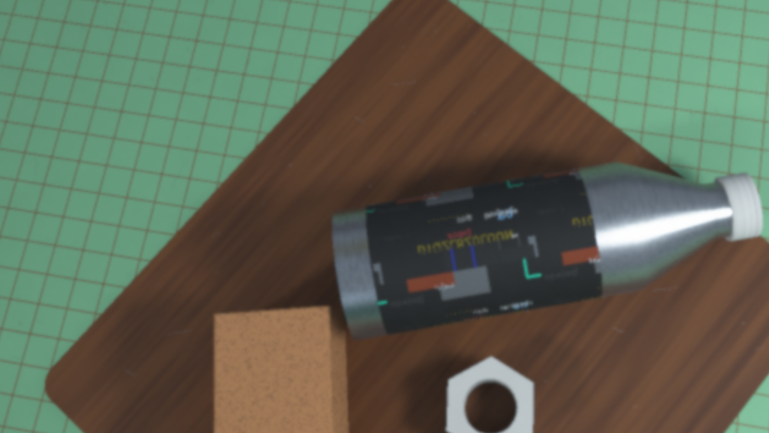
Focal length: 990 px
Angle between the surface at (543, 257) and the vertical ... 65°
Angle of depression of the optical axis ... 75°
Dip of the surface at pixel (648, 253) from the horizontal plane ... 44°
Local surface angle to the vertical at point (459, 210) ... 59°
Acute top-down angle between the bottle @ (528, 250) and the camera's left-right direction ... 9°
